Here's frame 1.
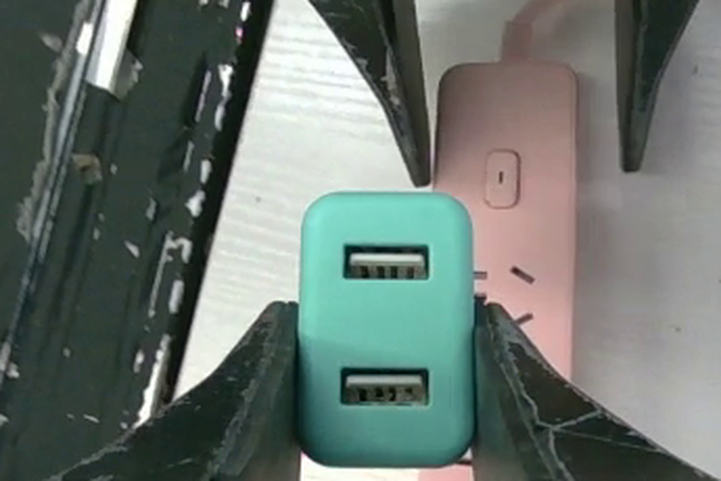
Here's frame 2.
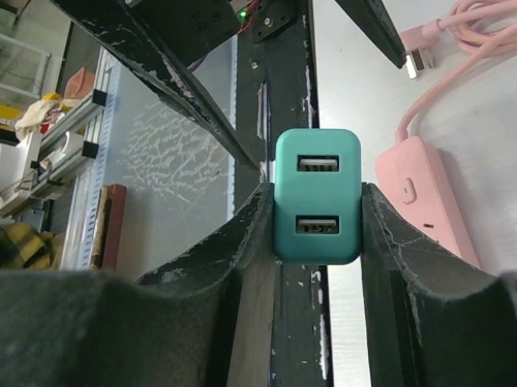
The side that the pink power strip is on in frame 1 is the right.
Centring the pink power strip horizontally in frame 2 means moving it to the left.
